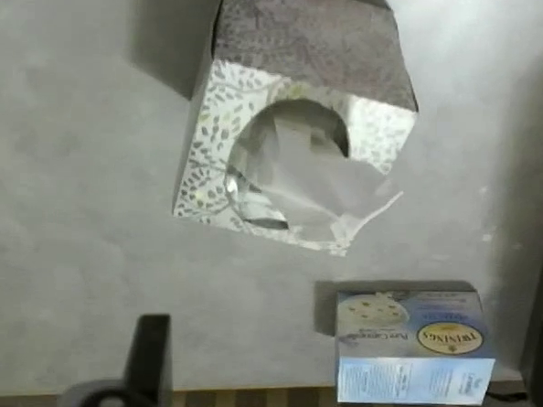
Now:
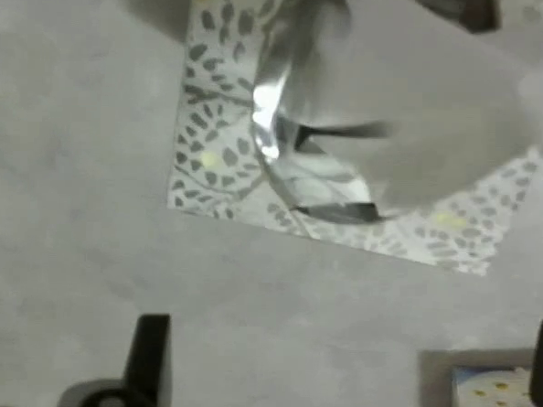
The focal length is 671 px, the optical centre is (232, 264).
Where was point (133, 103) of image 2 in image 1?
[130, 119]
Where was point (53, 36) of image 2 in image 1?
[76, 73]
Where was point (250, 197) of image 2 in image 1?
[221, 213]
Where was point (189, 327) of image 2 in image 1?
[159, 264]
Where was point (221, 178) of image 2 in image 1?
[205, 204]
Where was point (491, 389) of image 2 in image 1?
[359, 306]
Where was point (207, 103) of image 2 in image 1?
[201, 168]
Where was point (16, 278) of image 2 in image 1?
[32, 227]
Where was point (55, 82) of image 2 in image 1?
[75, 102]
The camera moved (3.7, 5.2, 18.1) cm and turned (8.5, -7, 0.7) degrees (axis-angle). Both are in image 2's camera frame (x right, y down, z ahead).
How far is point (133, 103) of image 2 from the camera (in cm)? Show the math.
Same point in image 1: (130, 119)
Lens distortion: small
With the camera's turn undone = (130, 119) rotated by (-8.5, 7, -0.7) degrees = (213, 223)
Parallax in y = 223 − 103 = 120 px
Pixels from centre = 223 − 264 = -41 px
Depth = (focal length × move down − pixels from centre × move ahead) / parallax = (671 × 5.2 − (-41) × 18.1) / 120 = (3489.2 − (-742.1)) / 120 = 4231.3 / 120 = 35.3 cm
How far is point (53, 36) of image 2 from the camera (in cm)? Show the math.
Same point in image 1: (76, 73)
Lens distortion: small
With the camera's turn undone = (76, 73) rotated by (-8.5, 7, -0.7) degrees = (162, 181)
Parallax in y = 181 − 36 = 145 px
Pixels from centre = 181 − 264 = -83 px
Depth = (focal length × move down − pixels from centre × move ahead) / parallax = (671 × 5.2 − (-83) × 18.1) / 145 = (3489.2 − (-1502.3)) / 145 = 4991.5 / 145 = 34.4 cm
